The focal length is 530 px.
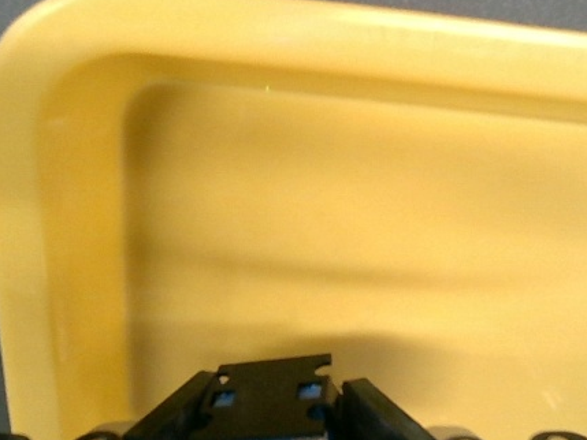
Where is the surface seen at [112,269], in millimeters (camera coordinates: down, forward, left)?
(15, 157, 53)

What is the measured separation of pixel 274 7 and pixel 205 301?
0.305ft

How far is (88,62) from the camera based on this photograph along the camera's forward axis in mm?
114

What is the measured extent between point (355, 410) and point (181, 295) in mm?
66

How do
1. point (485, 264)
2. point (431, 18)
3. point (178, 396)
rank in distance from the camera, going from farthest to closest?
point (485, 264), point (178, 396), point (431, 18)

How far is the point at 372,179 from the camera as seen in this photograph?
153 millimetres

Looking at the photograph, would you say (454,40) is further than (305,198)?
No

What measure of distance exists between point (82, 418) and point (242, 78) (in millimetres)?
108

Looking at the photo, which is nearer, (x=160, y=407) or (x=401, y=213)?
(x=160, y=407)

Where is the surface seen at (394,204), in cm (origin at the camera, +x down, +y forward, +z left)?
(-0.5, 15.6, -3.0)

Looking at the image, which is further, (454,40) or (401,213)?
(401,213)

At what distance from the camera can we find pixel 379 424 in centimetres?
12.0

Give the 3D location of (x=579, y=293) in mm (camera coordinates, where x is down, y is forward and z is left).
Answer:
(23, 166, -91)

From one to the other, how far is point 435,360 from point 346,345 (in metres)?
0.030

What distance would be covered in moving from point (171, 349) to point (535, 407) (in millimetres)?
126

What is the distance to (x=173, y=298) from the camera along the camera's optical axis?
167 mm

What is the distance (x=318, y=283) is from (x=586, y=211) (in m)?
0.084

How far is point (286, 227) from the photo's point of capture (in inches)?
6.24

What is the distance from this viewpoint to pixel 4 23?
0.143m

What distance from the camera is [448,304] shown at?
16.7cm

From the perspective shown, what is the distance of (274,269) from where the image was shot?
0.164 m

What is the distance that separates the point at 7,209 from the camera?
0.125 m

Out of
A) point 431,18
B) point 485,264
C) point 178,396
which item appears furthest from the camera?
point 485,264
